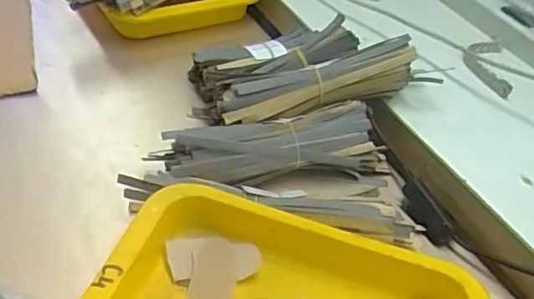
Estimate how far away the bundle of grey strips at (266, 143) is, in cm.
48.4
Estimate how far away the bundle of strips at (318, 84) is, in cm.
50.8
